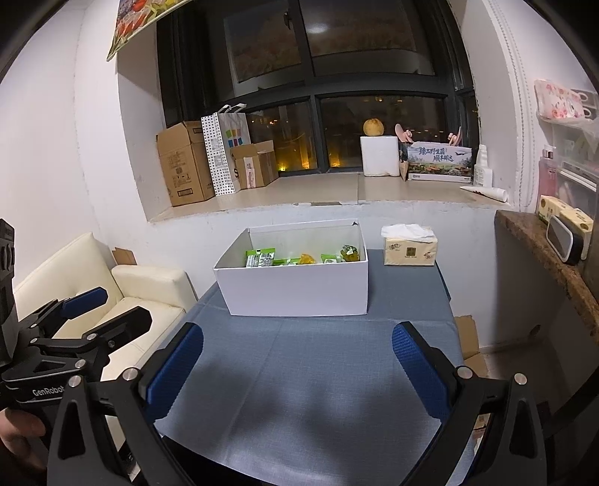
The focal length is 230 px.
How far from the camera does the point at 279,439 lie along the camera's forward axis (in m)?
0.23

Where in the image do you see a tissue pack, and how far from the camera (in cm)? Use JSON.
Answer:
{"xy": [409, 245], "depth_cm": 50.4}

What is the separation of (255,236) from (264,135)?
32.28 inches

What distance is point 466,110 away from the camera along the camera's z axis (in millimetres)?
693

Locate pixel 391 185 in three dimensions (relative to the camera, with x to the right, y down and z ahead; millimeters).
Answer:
(351, -268, 761)

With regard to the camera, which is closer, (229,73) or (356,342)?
(356,342)

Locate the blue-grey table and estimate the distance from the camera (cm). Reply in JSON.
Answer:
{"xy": [307, 393], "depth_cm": 29.6}

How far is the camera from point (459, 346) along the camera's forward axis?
0.30 metres

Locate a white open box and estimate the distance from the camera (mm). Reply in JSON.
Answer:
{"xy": [300, 288], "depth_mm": 405}

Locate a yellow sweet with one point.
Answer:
[306,259]

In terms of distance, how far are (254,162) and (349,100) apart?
578mm

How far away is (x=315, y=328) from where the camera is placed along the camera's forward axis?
413 millimetres

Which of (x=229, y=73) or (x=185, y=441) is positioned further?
(x=229, y=73)

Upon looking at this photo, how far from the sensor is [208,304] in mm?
522

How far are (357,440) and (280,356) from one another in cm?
19.4

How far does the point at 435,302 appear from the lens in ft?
1.33

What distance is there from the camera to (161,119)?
2.878 ft

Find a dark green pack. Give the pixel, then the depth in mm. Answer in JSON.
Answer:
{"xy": [349, 253], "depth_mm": 521}

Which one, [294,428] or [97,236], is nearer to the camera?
[294,428]

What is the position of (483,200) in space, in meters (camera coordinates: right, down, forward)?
(0.616, -0.192, 0.550)

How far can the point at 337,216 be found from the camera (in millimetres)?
672

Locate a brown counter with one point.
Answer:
[550, 262]

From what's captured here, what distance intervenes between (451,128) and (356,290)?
1061mm
